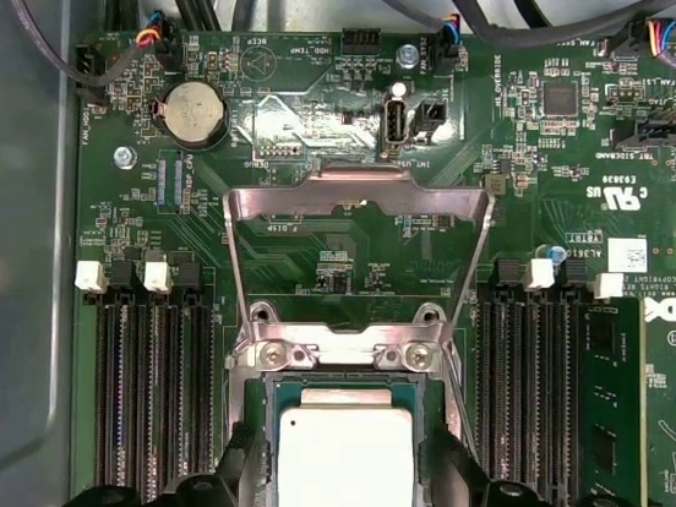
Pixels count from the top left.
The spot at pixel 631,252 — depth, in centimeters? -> ~16.9 cm.
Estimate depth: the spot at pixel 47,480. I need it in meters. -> ~0.146 m.
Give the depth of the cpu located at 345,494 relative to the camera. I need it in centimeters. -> ~15.1 cm.
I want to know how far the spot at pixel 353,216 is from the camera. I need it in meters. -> ~0.166 m.
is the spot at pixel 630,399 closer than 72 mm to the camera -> Nope.
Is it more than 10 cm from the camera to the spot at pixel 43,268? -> Yep.
